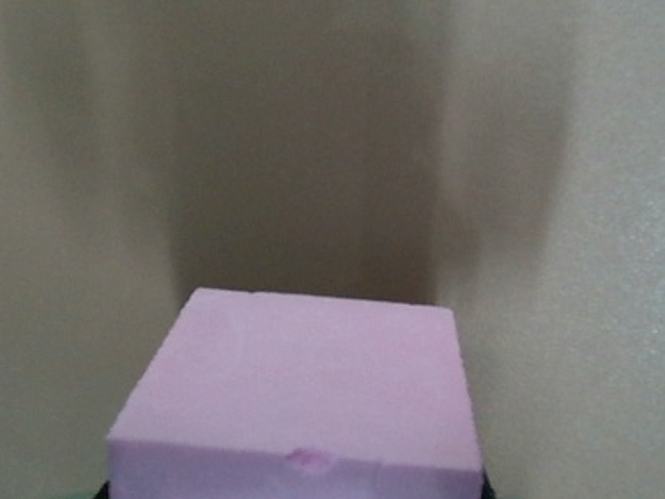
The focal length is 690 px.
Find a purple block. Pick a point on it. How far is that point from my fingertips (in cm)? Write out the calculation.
Where the fingertips would meet: pixel (309, 481), depth ≈ 16.4 cm
Purple block: pixel (294, 448), depth ≈ 11.1 cm
Ahead = object depth − fingertip depth = 11.1 − 16.4 = -5.3 cm
Right of the fingertips ≈ 0.1 cm
Down from the fingertips ≈ -2.6 cm
Distance = √(ahead² + right² + down²) = √((-5.3)² + 0.1² + (-2.6)²) = 5.9 cm
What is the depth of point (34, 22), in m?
0.184
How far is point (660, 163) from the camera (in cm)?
16.1
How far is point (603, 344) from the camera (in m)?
0.177
